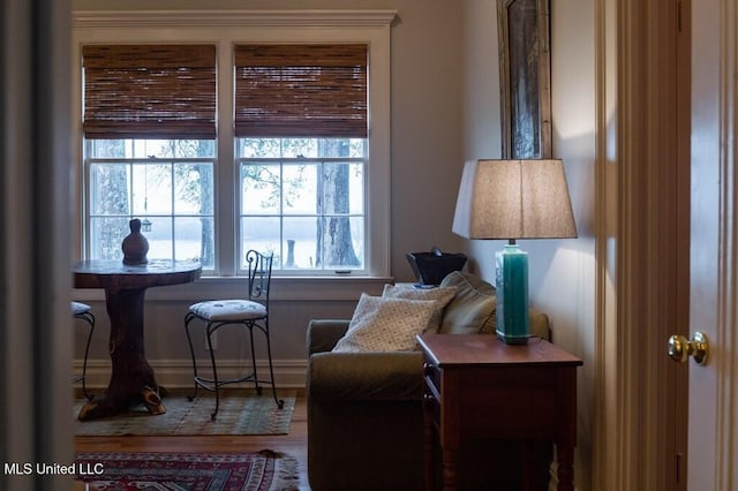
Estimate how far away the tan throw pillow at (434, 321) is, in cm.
318.9
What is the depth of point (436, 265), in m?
4.078
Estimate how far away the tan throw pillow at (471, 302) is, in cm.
294.5
